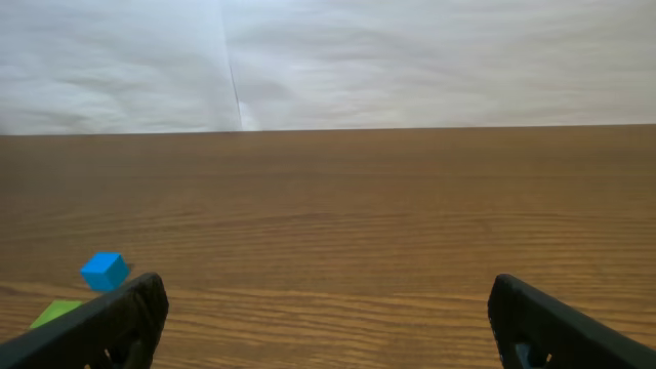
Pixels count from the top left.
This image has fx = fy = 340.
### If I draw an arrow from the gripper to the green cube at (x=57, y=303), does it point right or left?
left

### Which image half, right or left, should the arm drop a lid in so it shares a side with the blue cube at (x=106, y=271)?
left

